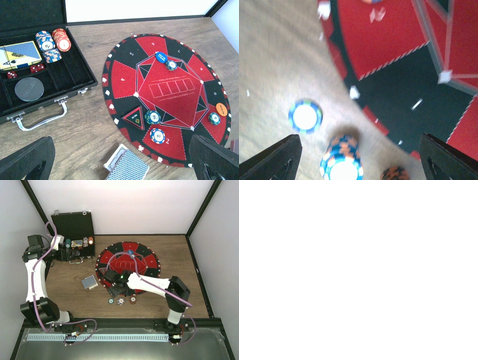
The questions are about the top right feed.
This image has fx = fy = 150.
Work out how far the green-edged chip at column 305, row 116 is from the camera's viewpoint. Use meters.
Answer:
0.173 m
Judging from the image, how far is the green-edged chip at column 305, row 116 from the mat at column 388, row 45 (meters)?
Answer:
0.126 m
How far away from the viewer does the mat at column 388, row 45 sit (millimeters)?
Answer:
162 mm
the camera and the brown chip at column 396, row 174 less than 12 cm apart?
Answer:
nope
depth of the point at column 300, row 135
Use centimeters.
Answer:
18.0 cm
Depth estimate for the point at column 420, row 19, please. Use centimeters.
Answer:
15.8 cm
